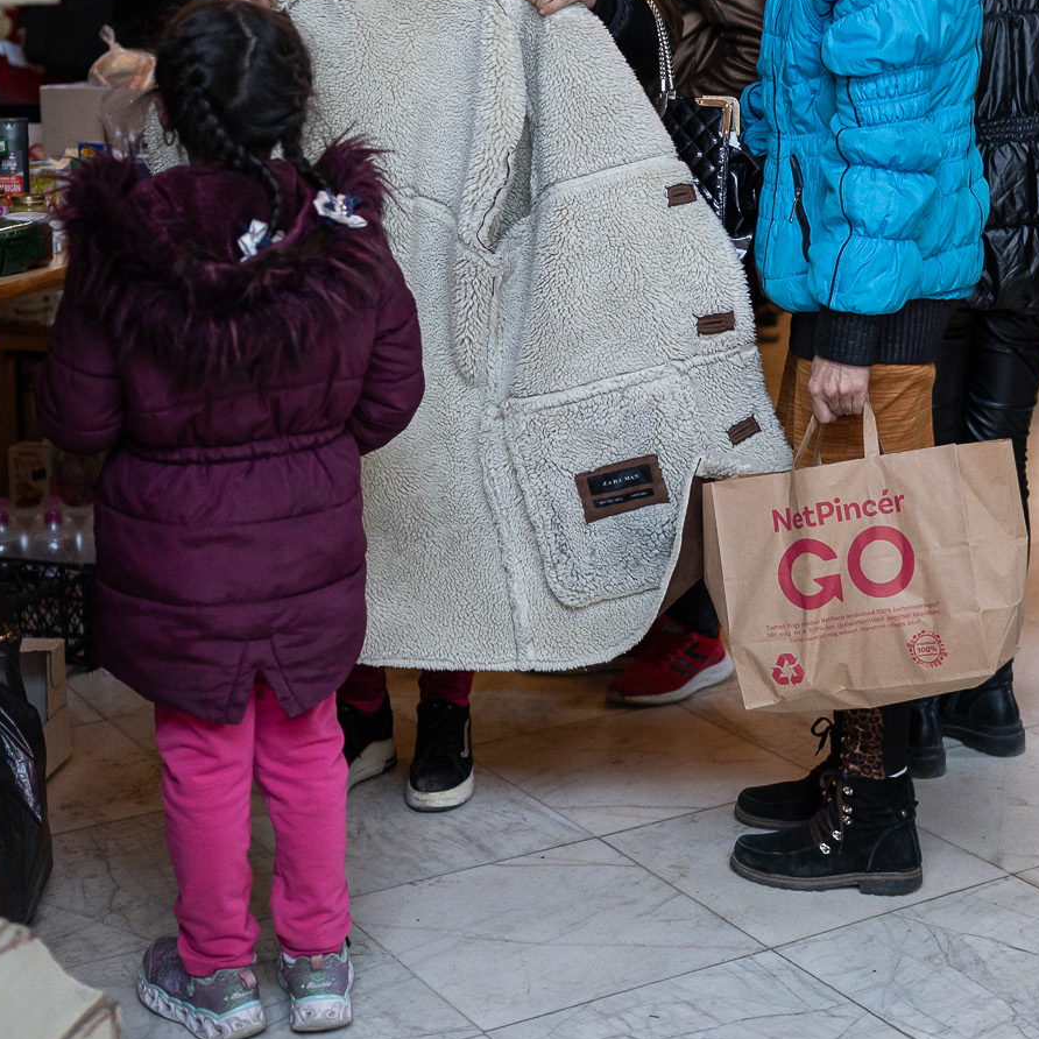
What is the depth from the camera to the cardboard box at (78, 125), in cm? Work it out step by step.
Edges: (57, 83), (57, 159)
Physical size across the line of sight ≈ 14.7 cm
Size in pixels = 159 - 83 = 76 px
Focal length ≈ 1930 px
Distance from the camera = focal length × physical size / size in pixels = 1930 × 14.7 / 76 = 373.3 cm
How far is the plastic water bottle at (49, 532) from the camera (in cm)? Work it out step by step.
Edges: (49, 494), (49, 561)
Physical size across the line of sight ≈ 12.0 cm
Size in pixels = 561 - 494 = 67 px
Distance from the camera = focal length × physical size / size in pixels = 1930 × 12.0 / 67 = 345.7 cm
